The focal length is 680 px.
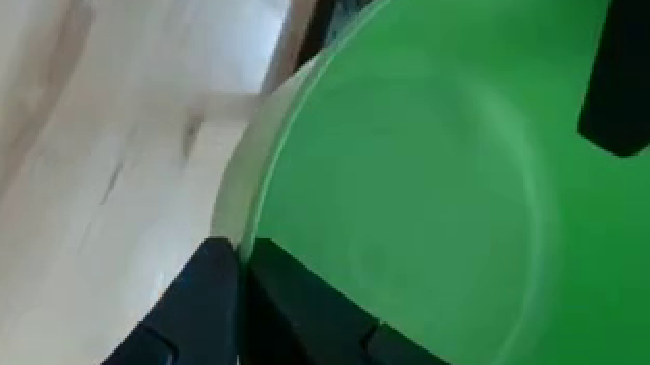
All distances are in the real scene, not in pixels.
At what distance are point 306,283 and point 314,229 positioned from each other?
0.196ft

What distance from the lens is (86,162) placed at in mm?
229

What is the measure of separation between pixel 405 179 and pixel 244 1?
15.9cm

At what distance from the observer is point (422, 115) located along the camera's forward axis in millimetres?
157

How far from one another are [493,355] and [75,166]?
5.69 inches

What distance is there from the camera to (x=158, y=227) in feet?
0.855

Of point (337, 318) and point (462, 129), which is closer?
point (337, 318)

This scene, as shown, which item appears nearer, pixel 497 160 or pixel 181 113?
pixel 497 160

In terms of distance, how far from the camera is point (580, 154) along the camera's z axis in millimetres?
171

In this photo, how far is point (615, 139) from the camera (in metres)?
0.146

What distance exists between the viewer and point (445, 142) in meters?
0.161

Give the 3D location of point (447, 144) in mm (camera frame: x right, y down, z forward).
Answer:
(27, -9, 162)

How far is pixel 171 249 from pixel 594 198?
157mm

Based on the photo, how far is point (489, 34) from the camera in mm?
150

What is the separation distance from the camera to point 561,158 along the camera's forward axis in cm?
17.2

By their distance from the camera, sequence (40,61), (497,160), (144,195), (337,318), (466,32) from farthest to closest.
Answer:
(144,195) → (40,61) → (497,160) → (466,32) → (337,318)

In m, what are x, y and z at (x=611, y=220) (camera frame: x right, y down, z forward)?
(0.065, 0.009, 0.173)

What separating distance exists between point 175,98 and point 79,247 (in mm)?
70

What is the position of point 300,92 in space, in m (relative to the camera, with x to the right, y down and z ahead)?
(-0.004, -0.014, 0.107)

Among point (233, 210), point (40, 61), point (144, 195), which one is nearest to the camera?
point (233, 210)

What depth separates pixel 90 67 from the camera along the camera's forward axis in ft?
0.743

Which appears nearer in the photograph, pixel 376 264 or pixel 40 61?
pixel 376 264

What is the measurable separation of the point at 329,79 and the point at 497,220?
57 millimetres
